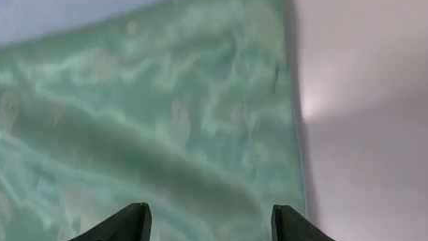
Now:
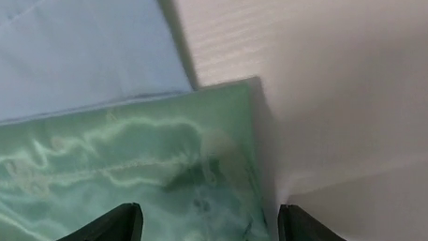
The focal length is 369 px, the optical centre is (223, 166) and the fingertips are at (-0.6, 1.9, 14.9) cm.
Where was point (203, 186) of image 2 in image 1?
[243, 50]
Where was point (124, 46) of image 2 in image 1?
out of view
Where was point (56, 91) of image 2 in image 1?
out of view
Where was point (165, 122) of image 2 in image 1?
[216, 4]
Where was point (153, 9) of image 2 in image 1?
out of view
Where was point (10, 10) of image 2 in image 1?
out of view
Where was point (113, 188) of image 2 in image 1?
[172, 63]
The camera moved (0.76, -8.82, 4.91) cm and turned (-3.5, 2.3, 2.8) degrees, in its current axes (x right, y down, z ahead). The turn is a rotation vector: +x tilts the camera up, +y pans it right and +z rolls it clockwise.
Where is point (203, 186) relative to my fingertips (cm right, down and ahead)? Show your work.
Match in image 1: (243, 50)
Lens distortion: small
Without the rotation = (243, 50) rotated by (3.5, -2.3, -2.8) degrees = (222, 24)
Shift in y = 24 - 186 = -162 px
Pixels from centre = 24 - 166 = -142 px
Depth = (focal length * move down - pixels from centre * move ahead) / shift = (369 * (-8.82) - (-142) * 4.91) / (-162) = (-3254.58 - (-697.22)) / (-162) = -2557.36 / (-162) = 15.8 cm
Right of the camera = (x - centre x) * depth / focal length = (203 - 223) * 15.8 / 369 = -0.9 cm
Down from the camera = (y - centre y) * depth / focal length = (186 - 166) * 15.8 / 369 = 0.9 cm
Offset = (right, down, depth) - fingertips = (-0.9, 0.9, 15.8) - (-0.6, 1.9, 14.9) = (-0.3, -1.0, 0.9) cm
Between the fingers? maybe
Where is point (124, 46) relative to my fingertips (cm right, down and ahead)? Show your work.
Match in image 1: out of view, so can't triangulate
Depth by eye ≈ 15.6 cm
Right of the camera = (x - centre x) * depth / focal length = (124 - 223) * 15.6 / 369 = -4.2 cm
Down from the camera = (y - centre y) * depth / focal length = (46 - 166) * 15.6 / 369 = -5.1 cm
Offset = (right, down, depth) - fingertips = (-4.2, -5.1, 15.6) - (-0.6, 1.9, 14.9) = (-3.6, -7.0, 0.7) cm
Between the fingers? no
